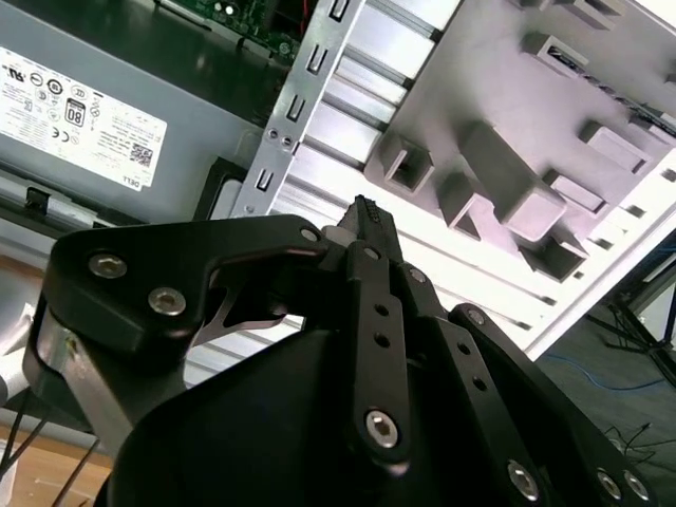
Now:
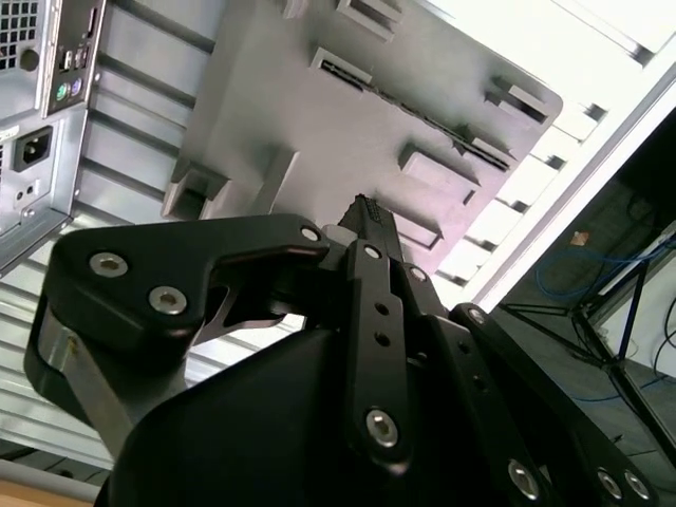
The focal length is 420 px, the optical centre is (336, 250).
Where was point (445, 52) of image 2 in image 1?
[639, 41]
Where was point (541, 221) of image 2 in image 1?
out of view
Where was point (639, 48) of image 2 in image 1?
out of view
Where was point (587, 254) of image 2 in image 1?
hidden
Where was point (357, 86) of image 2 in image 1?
[573, 69]
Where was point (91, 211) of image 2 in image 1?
[293, 182]
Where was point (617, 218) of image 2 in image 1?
hidden
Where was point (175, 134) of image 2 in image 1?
[388, 112]
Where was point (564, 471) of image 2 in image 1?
on the gripper
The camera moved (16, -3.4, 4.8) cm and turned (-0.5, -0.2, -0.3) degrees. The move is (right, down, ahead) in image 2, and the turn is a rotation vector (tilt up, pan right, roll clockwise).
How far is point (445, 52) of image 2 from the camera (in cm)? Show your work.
In image 1: (639, 41)
Lens distortion: small
Without the rotation = (639, 41) rotated by (0.5, 0.2, 0.3) degrees = (644, 37)
Shift in x = 644 - 445 = 199 px
Pixels from centre = 644 - 336 = 308 px
Depth = (focal length * move right - pixels from centre * move ahead) / shift = (420 * 16 - 308 * 4.8) / 199 = (6720 - 1478.4) / 199 = 5241.6 / 199 = 26.3 cm
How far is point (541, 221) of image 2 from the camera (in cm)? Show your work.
In image 1: out of view, so can't triangulate
Depth ≈ 32.3 cm
